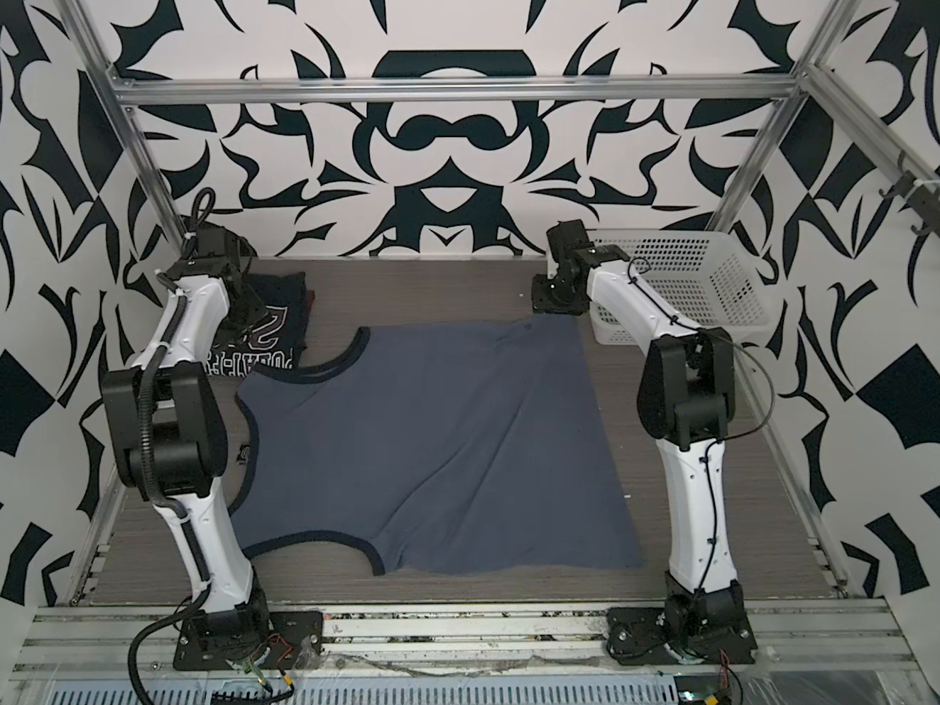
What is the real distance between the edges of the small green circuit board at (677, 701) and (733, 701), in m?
0.072
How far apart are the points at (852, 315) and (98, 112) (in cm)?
131.0
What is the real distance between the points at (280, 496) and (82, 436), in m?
0.350
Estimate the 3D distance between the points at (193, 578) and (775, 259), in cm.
109.9
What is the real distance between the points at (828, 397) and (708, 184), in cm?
48.8
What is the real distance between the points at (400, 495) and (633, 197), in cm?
78.5
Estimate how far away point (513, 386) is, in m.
1.009
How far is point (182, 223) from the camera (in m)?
1.199
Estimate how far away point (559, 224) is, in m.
0.880
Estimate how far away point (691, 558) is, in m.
0.652
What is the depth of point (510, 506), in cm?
87.3
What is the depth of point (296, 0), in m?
0.855
